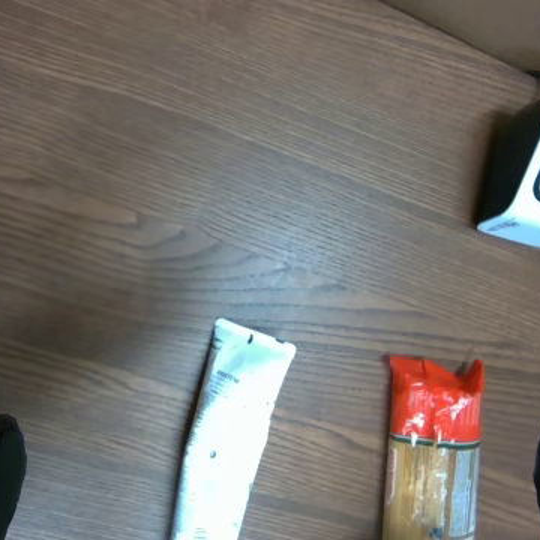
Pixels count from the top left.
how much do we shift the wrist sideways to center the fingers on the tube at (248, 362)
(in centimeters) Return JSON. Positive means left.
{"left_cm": 2.0}
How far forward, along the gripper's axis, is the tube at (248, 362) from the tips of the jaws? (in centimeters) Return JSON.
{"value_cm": 24.9}
